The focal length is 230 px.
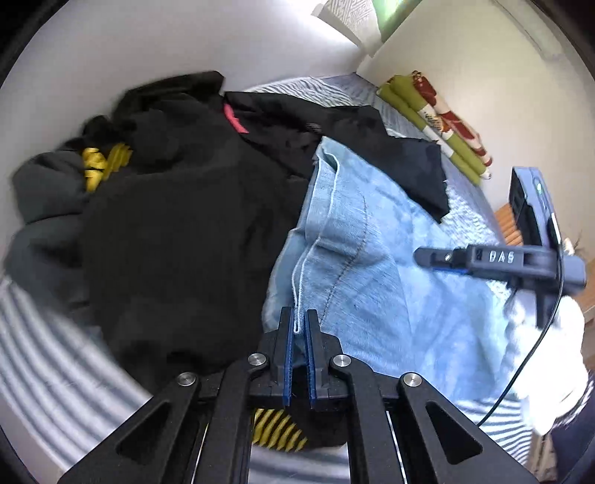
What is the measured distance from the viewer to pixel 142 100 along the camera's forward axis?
0.17 m

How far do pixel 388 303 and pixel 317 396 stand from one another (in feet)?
0.38

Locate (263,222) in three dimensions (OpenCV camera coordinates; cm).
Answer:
(-2.7, -2.4, 17.8)

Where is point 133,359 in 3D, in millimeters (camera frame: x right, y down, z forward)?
(-98, 64, 100)

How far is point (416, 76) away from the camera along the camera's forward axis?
96.0 centimetres

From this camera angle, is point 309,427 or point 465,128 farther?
point 465,128

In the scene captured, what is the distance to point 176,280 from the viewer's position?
0.12 meters

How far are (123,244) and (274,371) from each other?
4.72 inches

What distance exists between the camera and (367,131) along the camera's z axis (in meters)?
0.35

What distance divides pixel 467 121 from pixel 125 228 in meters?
2.16

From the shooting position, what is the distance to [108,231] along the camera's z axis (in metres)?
0.11

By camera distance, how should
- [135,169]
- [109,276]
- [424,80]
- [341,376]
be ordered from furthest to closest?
[424,80], [135,169], [109,276], [341,376]

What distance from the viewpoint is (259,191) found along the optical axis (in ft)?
0.63

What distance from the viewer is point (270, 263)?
0.17 meters

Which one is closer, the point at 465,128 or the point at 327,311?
the point at 327,311

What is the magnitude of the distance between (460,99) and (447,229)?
163.7 cm

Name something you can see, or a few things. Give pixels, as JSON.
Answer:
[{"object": "white glove", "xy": [557, 357]}]

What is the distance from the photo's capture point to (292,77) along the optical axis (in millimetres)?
532
